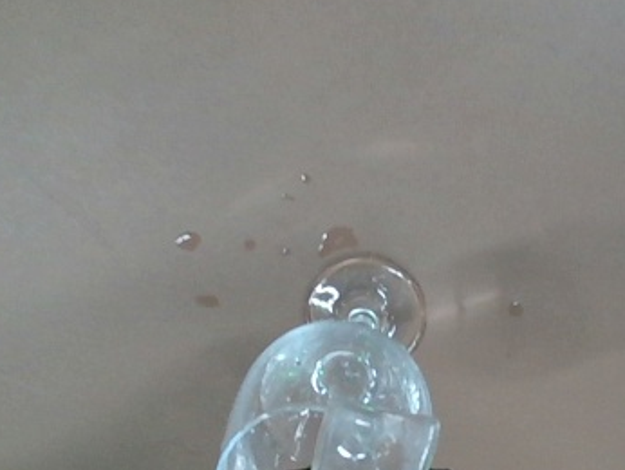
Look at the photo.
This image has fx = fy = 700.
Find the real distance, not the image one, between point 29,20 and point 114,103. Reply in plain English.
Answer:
Just about 64 mm.
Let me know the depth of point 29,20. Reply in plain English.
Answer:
About 419 mm.
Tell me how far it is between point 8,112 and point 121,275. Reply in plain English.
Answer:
~113 mm
